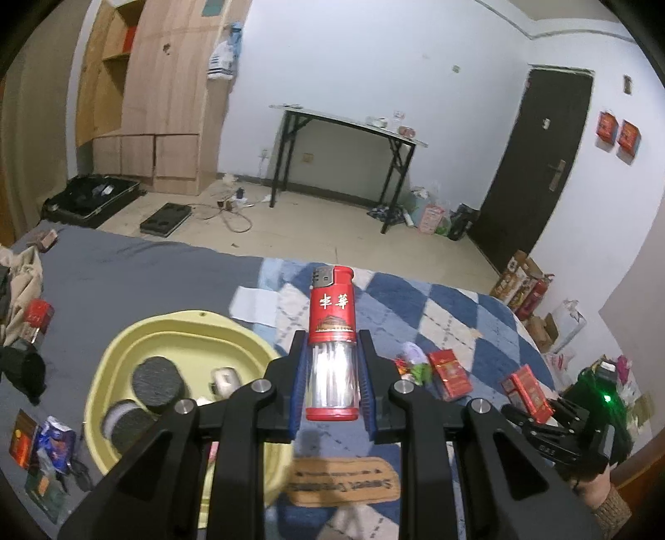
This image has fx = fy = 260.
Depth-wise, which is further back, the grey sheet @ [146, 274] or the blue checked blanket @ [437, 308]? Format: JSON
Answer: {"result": "blue checked blanket"}
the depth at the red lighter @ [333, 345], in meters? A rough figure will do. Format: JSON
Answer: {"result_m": 0.11}
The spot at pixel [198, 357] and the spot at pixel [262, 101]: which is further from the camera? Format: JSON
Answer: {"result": "spot at pixel [262, 101]"}
